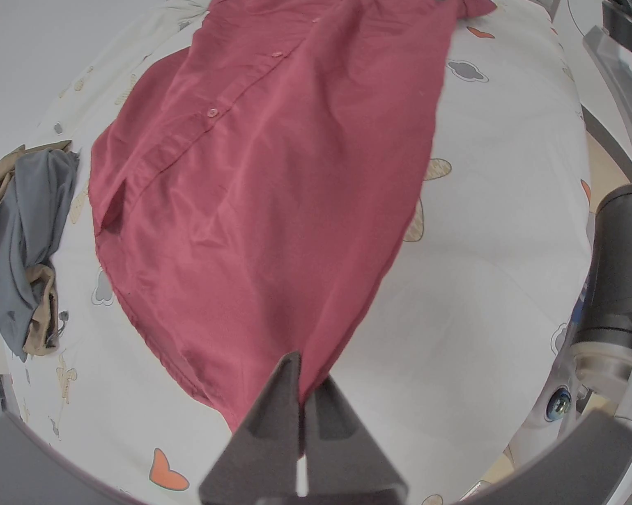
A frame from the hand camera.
Which is further into the scene, the spot at 290,234 or the spot at 294,79? Answer in a sentence.
Between the spot at 290,234 and the spot at 294,79, the more distant from the lens is the spot at 294,79.
depth from camera for the spot at 384,430
Roughly is fine. Answer in a sentence.
Seen from the camera, the spot at 384,430 lies at a depth of 10 cm.
How far back from the lens is the spot at 106,195? Roughly is fine. Answer in a sentence.
By my estimate, the spot at 106,195 is 17 cm from the camera.
Estimate the distance from the camera to the spot at 263,56. Roughly is fine. Answer in a sentence.
By my estimate, the spot at 263,56 is 19 cm from the camera.
